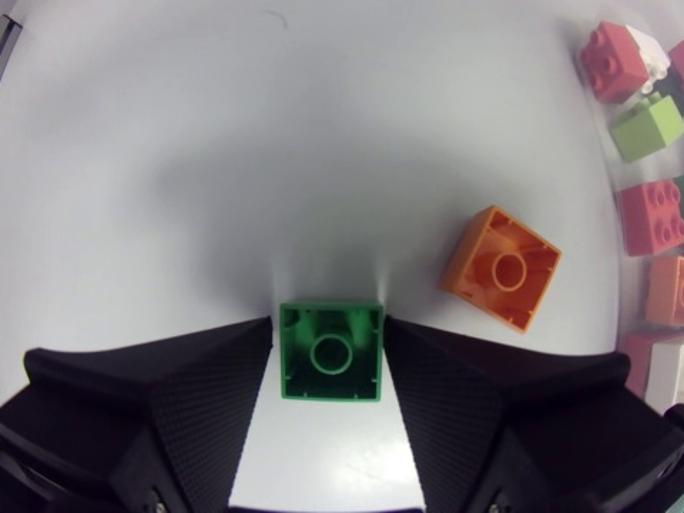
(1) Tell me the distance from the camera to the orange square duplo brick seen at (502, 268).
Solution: Its depth is about 0.103 m.
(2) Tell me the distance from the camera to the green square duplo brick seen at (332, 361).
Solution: Its depth is about 0.102 m.
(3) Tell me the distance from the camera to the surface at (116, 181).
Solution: Its depth is about 0.126 m.
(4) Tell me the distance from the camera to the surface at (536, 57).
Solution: Its depth is about 0.117 m.
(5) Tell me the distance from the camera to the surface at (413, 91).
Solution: Its depth is about 0.120 m.
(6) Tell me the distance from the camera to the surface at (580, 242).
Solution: Its depth is about 0.114 m.
